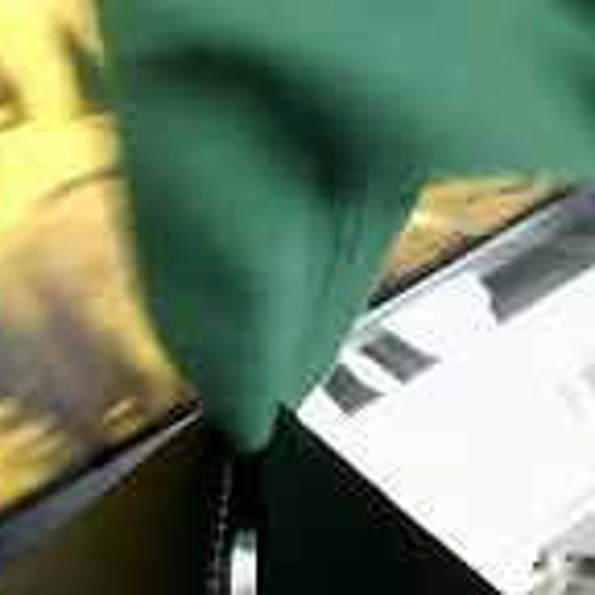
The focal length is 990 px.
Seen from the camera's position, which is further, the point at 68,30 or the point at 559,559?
the point at 559,559

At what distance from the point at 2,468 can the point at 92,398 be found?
38 mm

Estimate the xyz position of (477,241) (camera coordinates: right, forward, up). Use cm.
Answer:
(6.8, 38.1, 2.1)

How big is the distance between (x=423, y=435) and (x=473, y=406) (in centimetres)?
2.3

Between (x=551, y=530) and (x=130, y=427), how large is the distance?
0.19m

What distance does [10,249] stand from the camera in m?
0.30

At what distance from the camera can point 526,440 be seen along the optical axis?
412mm

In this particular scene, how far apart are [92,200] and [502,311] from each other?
167mm

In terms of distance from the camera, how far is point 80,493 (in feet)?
1.11

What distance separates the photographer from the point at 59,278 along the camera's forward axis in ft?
1.01

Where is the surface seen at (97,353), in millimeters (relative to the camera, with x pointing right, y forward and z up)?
(-66, 326, -19)

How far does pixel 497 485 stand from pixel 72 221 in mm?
212

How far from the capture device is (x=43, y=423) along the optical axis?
0.33 m

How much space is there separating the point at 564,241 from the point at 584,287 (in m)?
0.02

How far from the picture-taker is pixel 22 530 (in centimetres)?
33.4

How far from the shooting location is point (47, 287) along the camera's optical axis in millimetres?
308

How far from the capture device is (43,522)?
0.34 meters

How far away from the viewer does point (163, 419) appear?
347mm

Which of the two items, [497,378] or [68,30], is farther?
[497,378]

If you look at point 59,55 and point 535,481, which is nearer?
point 59,55

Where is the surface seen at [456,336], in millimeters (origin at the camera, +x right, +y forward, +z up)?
(60, 378, -15)
